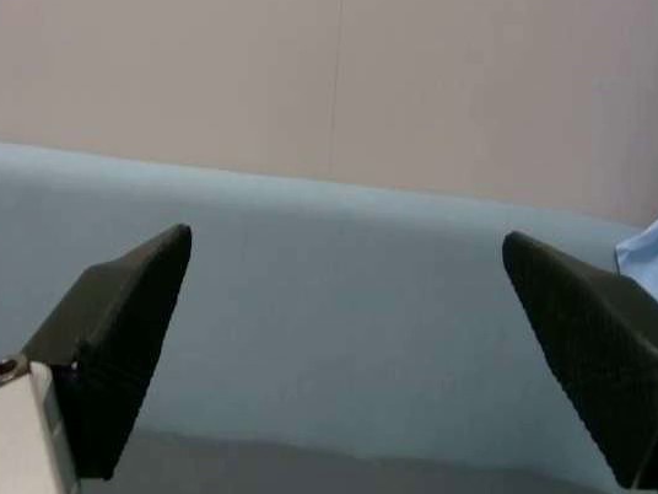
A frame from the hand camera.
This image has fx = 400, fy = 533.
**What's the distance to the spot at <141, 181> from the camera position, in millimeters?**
About 374 mm

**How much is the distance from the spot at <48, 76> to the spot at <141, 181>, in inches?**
About 21.6 in

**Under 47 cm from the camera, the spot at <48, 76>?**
No

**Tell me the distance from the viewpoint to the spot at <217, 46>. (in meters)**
About 0.746 m

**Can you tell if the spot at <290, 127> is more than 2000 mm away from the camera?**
No

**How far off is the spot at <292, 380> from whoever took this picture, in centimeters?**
About 43.1 cm

